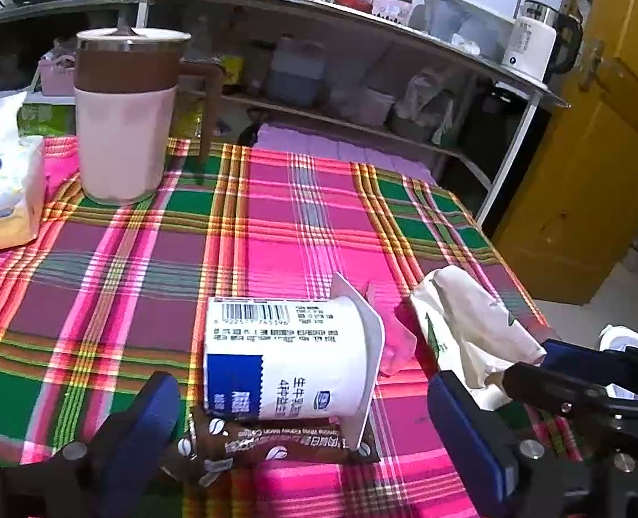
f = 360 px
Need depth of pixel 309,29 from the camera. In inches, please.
39.1 in.
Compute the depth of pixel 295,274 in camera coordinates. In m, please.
0.247 m.
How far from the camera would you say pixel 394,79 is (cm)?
110.9 cm.
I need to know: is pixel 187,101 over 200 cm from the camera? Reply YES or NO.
NO.
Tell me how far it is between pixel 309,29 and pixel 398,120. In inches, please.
16.4 in.
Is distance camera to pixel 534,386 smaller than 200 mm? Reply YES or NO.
YES.
